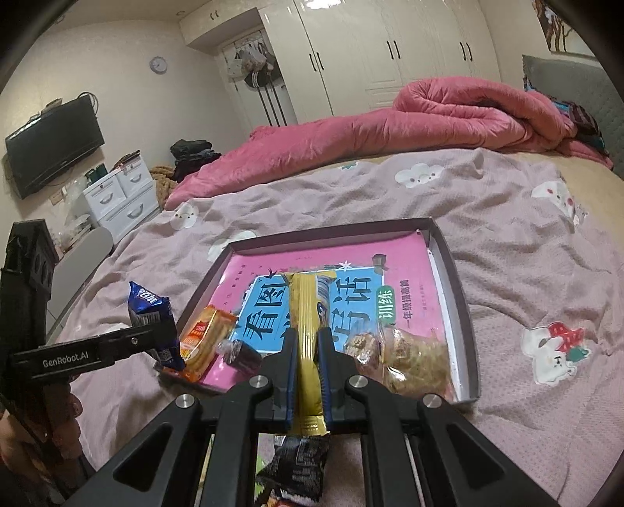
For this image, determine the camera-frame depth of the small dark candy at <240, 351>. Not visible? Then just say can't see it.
19.5 centimetres.

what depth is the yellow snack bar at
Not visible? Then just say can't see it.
12.6 centimetres.

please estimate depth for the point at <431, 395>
6.7 centimetres.

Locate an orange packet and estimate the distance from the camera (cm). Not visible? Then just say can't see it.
<205, 339>, 23.1 centimetres

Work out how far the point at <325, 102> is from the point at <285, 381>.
268.2 centimetres.

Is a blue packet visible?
Yes.

